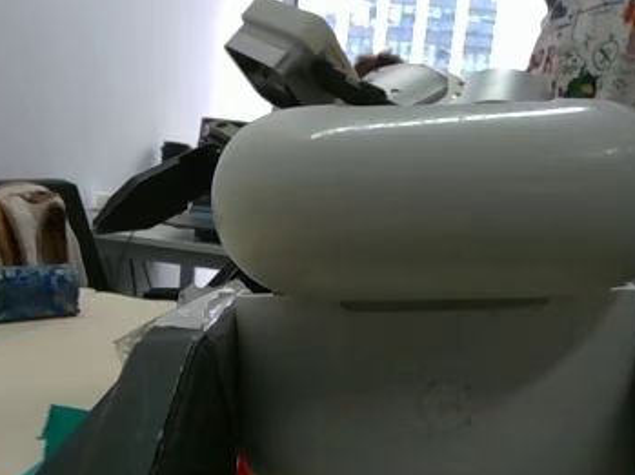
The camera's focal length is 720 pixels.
Please report the distance between the lens and point (304, 53).
(A) 29.5 centimetres
(B) 15.7 centimetres
-> A
Work out how far point (313, 133) is from the camera's viewpoint.
(A) 19.7 centimetres
(B) 12.6 centimetres
(C) 8.1 centimetres
-> C
In this photo, does point (359, 199) lie less than 5 centimetres from the point the shot was taken from?
(A) No
(B) Yes
-> A
Please estimate how far point (430, 474) lies from point (313, 133).
(A) 9.4 centimetres
(B) 4.3 centimetres
-> B
Now find how far point (304, 53) is from point (366, 117).
(A) 45.3 centimetres
(B) 92.6 centimetres
(C) 22.2 centimetres
(D) 189.1 centimetres
-> C
how far point (204, 384) from point (359, 199)
-> 2.6 centimetres.
How far from the camera would you say point (430, 474) is?
(A) 8.5 centimetres
(B) 4.9 centimetres
-> A
